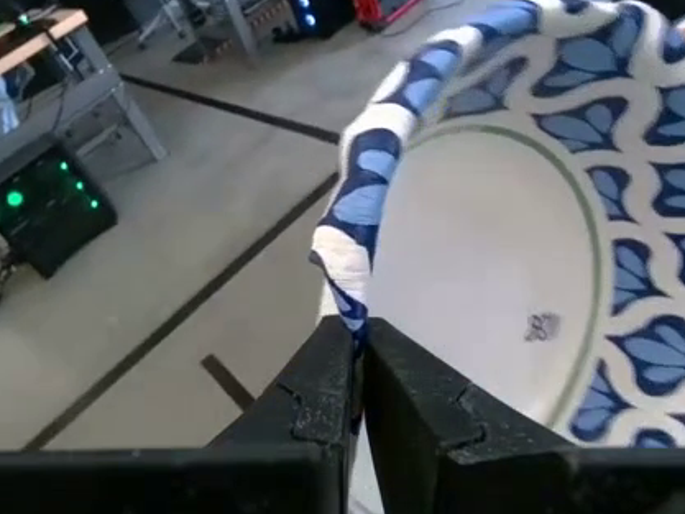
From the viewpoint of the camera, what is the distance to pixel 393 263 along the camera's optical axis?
0.484 ft

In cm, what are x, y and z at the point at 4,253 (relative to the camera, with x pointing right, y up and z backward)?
(-177.5, 1.7, -266.2)

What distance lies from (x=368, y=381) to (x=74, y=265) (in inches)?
110.00

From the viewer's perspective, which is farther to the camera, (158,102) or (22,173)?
(158,102)

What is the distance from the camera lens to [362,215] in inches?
4.18

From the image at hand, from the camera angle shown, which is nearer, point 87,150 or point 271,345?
point 271,345

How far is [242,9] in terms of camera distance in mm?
3518

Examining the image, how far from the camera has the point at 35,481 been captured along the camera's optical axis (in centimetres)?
3.4

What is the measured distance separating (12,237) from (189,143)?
3.623 feet

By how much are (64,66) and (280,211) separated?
136.6cm

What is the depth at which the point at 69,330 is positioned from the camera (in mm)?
2191

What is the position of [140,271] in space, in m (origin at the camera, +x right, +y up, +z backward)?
(-0.907, -0.066, -2.329)

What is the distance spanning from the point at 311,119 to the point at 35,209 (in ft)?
4.74

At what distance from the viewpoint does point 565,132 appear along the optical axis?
0.17 metres

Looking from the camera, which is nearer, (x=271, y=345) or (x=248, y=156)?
(x=271, y=345)

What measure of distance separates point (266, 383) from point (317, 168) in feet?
3.73

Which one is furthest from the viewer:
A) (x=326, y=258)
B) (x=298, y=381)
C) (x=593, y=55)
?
(x=593, y=55)

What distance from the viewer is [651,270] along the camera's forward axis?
185 millimetres

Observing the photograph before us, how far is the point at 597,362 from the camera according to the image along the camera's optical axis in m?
0.19

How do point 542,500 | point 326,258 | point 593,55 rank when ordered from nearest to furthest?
point 542,500 → point 326,258 → point 593,55

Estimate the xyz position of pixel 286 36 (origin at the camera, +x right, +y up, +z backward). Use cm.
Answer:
(-39.7, 154.8, -369.3)

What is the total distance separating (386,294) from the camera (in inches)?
5.77

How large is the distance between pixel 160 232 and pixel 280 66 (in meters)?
1.56
